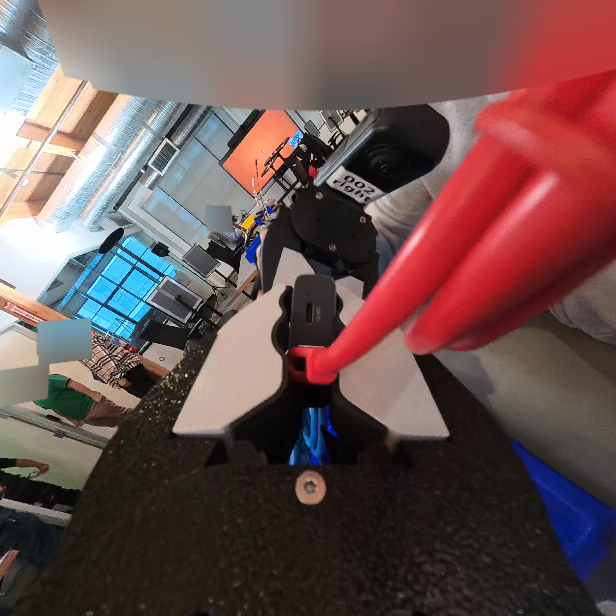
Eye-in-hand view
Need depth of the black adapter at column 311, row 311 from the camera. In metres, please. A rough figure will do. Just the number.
0.11
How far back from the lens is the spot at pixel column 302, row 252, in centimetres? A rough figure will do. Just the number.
19
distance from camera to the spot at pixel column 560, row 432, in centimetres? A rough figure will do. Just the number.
23
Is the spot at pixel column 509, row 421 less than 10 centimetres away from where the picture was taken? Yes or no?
No
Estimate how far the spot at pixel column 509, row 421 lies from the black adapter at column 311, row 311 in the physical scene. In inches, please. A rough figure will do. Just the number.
11
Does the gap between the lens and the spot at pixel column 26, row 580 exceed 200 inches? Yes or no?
No
